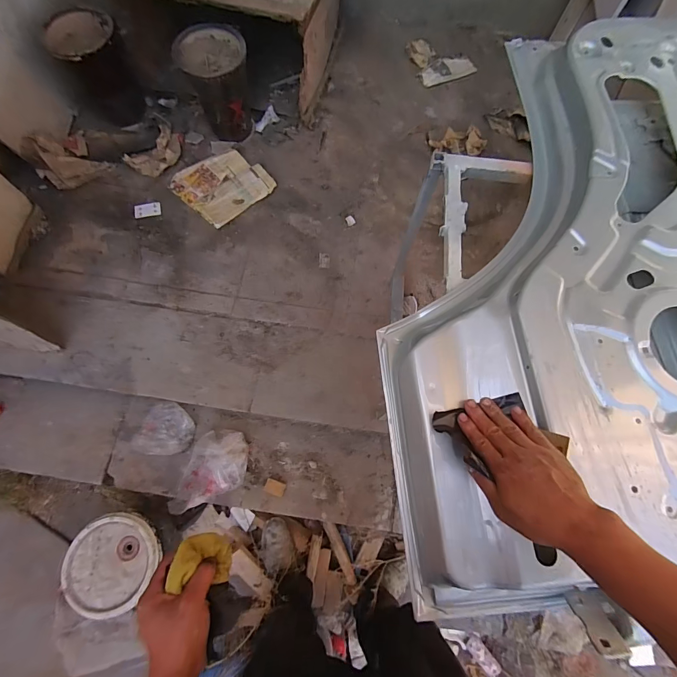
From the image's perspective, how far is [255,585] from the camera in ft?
3.973

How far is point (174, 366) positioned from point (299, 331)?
438 mm

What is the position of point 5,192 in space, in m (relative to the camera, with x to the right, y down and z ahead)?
(-1.156, -0.506, 1.238)

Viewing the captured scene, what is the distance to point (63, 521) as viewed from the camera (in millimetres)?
1290

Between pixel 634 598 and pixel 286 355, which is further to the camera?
pixel 286 355

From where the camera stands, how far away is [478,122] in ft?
5.250

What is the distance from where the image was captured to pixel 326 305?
50.66 inches

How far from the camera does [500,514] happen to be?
1.425 feet

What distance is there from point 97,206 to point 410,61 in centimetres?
154.7

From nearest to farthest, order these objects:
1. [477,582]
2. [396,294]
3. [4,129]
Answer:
[477,582] < [396,294] < [4,129]

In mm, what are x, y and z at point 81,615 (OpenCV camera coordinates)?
(-753, 814, 1045)

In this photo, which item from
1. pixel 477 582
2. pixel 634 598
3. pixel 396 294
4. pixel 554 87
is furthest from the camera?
pixel 396 294

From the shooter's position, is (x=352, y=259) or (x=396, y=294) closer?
(x=396, y=294)

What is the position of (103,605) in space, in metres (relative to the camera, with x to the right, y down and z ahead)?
(-0.697, 0.792, 1.058)

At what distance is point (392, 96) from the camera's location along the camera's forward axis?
5.395 ft

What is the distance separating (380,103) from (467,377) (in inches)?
62.03

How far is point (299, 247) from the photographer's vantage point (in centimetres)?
135.6

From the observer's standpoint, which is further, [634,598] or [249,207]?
[249,207]

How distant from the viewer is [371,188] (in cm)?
146.7

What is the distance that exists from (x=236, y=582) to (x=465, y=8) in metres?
2.708

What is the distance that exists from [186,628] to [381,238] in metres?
1.260

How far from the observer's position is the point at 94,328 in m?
1.214

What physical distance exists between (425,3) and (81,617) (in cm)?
285.3
